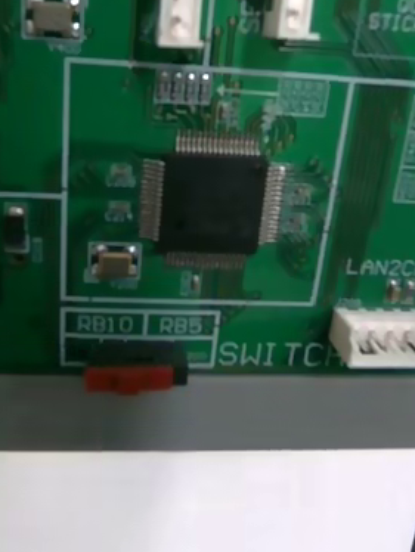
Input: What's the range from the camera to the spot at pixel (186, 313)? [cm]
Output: 6.1 centimeters
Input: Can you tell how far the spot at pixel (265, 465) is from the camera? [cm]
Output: 22.5 centimeters
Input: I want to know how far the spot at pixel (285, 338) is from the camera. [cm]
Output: 6.5 centimeters
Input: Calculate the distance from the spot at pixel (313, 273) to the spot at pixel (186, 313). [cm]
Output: 1.4 centimeters
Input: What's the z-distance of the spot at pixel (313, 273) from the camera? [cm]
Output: 6.2 centimeters
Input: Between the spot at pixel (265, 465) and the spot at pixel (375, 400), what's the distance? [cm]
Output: 16.5 centimeters
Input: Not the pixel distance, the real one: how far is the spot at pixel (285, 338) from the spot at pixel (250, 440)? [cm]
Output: 1.4 centimeters
